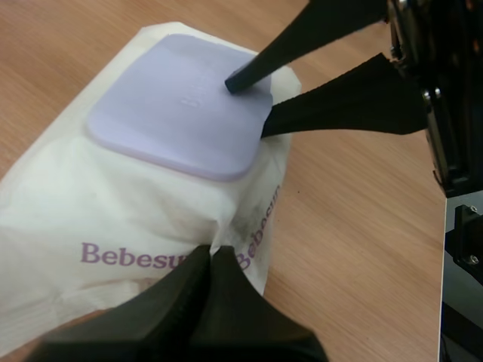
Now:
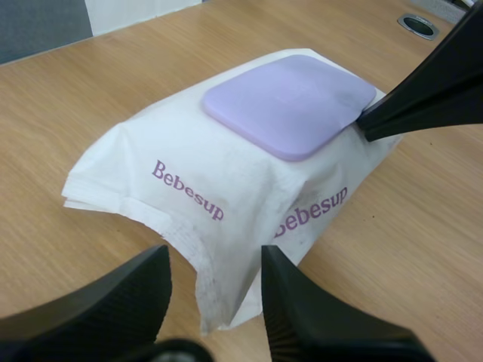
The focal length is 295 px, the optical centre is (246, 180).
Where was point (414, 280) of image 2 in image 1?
[336, 251]
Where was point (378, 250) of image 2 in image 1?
[302, 224]
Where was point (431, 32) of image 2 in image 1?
hidden
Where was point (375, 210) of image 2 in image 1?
[301, 186]
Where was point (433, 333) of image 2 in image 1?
[351, 299]
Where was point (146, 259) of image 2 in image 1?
on the gripper
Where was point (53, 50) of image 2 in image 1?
out of view
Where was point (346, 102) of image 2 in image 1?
hidden
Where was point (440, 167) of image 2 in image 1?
[362, 145]
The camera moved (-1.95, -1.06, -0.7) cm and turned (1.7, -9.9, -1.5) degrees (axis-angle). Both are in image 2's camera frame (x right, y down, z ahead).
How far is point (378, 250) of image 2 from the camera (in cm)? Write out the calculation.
Same point in image 1: (302, 224)
Lens distortion: small
Corrected for the turn = (302, 224) rotated by (-1.7, 9.9, 1.5) degrees = (356, 238)
Parallax in x = 356 - 378 = -22 px
Pixels from centre = 356 - 246 = 110 px
Depth = (focal length · move right - pixels from centre · move ahead) / parallax = (295 · (-1.95) - 110 · (-0.7)) / (-22) = (-575.25 - (-77)) / (-22) = -498.25 / (-22) = 22.6 cm
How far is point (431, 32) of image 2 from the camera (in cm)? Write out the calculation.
Same point in image 1: hidden, so can't triangulate
Depth ≈ 49.0 cm
